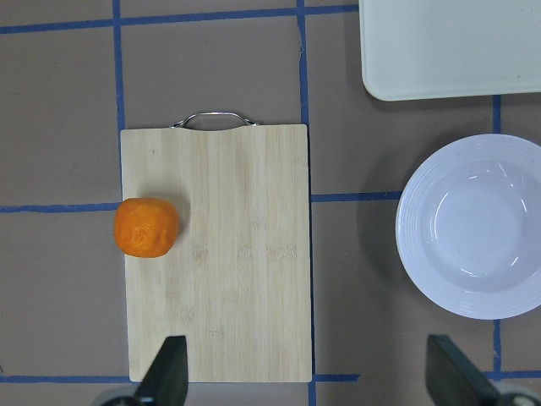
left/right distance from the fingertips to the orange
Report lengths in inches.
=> left: 6.2
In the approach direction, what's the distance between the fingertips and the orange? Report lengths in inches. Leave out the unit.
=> 11.1
